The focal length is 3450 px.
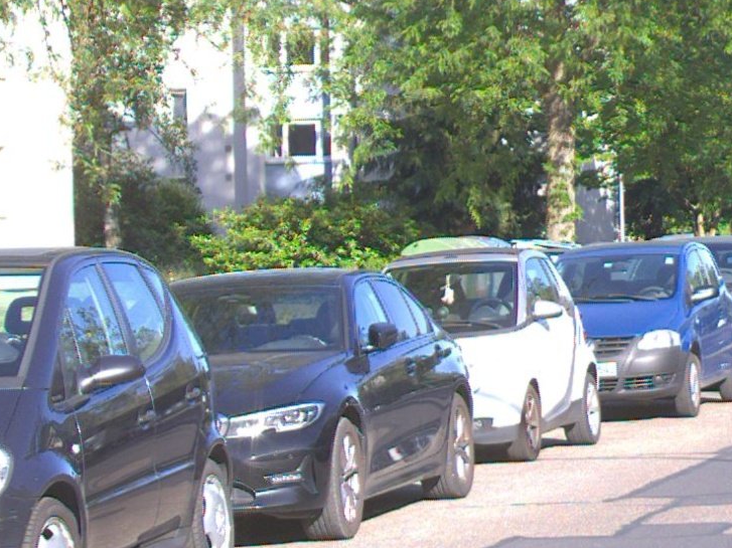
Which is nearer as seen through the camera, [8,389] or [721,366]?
[8,389]

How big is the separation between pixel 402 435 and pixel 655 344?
36.4ft

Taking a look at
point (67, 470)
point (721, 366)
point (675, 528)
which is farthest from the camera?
point (721, 366)

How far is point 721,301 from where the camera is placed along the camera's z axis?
30.4 metres

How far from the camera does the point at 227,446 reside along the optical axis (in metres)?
15.7

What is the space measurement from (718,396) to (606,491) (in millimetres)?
8949

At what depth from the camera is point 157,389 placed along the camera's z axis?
14596mm

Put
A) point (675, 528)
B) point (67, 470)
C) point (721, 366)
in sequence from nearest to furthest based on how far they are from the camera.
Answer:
point (67, 470) → point (675, 528) → point (721, 366)

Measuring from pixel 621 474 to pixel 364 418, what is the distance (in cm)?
480

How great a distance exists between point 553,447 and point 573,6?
4391cm

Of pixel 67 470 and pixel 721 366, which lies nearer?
pixel 67 470

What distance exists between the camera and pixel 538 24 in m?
70.2

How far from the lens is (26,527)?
13314 mm

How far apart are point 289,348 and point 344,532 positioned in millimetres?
1361

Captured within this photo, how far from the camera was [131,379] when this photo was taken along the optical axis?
14448mm

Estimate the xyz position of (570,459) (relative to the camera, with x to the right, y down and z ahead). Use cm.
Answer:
(147, 132, 2471)

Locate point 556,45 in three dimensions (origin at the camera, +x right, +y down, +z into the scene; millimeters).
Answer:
(3758, -4491, 68116)

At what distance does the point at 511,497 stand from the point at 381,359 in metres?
2.33

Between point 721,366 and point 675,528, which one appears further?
point 721,366

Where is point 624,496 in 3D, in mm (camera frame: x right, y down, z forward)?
(1547, 1325, 20592)

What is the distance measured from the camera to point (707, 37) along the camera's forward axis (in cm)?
7789

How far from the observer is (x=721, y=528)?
1799cm

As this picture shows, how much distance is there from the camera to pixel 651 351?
29572mm
